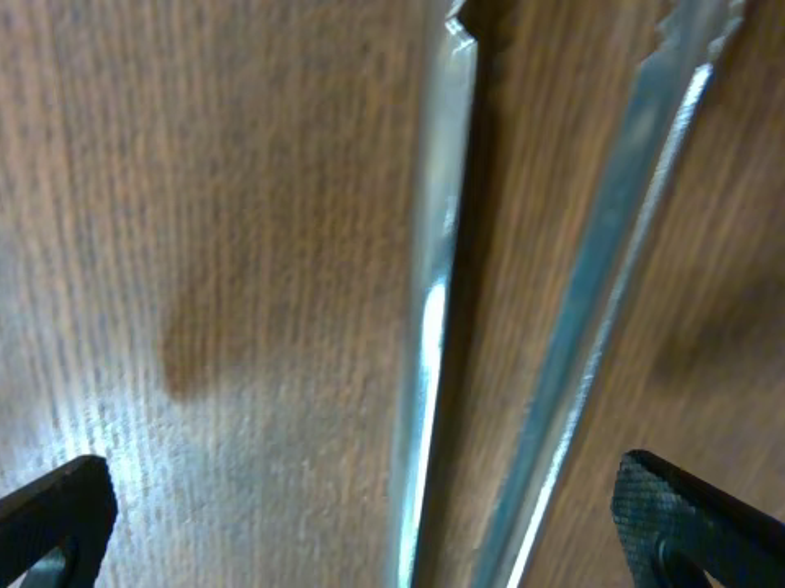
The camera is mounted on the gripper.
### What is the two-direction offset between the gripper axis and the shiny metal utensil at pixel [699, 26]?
Right by 5.2 centimeters, up by 7.4 centimeters.

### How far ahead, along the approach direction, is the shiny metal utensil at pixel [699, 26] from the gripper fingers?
2.1 centimeters.

